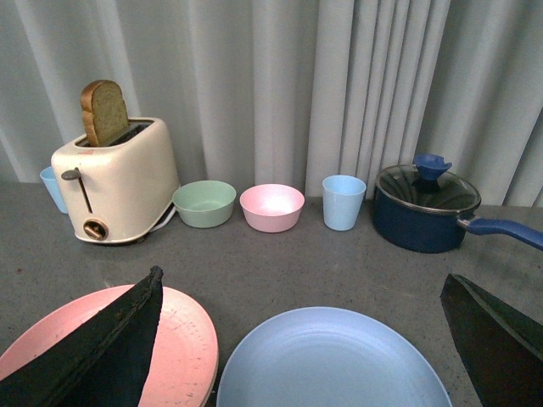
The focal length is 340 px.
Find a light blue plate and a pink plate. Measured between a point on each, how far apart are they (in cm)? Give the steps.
Light blue plate: pixel (331, 360), depth ≈ 38.4 cm
Pink plate: pixel (182, 340), depth ≈ 39.8 cm
Gap across the image ≈ 17.4 cm
Depth gap = 39.8 − 38.4 = 1.4 cm
Total distance = √(gap across the image² + depth gap²) = √(17.4² + 1.4²) = 17.5 cm
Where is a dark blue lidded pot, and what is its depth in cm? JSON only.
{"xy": [424, 213], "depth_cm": 52.6}
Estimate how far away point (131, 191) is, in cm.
53.1
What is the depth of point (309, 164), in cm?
70.7
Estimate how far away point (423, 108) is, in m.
0.613
